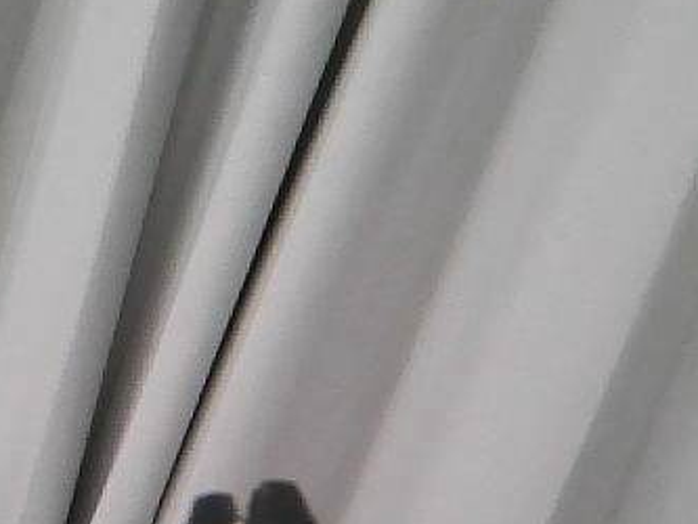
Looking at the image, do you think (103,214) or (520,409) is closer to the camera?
(103,214)

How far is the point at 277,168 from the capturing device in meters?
0.616

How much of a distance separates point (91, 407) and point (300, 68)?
10.03 inches

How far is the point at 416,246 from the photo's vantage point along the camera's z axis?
2.183 feet

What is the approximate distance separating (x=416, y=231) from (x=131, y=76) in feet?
0.664

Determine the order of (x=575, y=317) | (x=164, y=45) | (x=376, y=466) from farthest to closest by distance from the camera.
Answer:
(x=376, y=466)
(x=575, y=317)
(x=164, y=45)

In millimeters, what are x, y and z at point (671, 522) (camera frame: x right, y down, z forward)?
(210, 172, 706)

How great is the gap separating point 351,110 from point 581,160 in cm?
14.2

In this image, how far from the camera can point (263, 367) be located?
63.5 centimetres

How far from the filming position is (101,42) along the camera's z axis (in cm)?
60.0

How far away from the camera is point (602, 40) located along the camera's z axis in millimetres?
629

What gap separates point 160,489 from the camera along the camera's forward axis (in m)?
0.659

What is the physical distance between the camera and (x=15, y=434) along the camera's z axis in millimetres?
649

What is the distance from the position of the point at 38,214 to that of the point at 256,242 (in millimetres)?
138

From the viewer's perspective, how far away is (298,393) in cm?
65.2

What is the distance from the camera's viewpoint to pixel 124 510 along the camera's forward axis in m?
0.657

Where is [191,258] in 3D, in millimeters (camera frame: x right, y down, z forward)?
(-96, -2, 625)

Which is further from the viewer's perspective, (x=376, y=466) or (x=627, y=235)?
(x=376, y=466)

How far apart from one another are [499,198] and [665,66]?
0.390 ft

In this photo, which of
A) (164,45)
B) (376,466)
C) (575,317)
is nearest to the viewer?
(164,45)

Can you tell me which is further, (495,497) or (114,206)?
(495,497)

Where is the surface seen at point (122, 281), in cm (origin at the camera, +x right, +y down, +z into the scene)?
(-14.2, 1.2, 63.9)
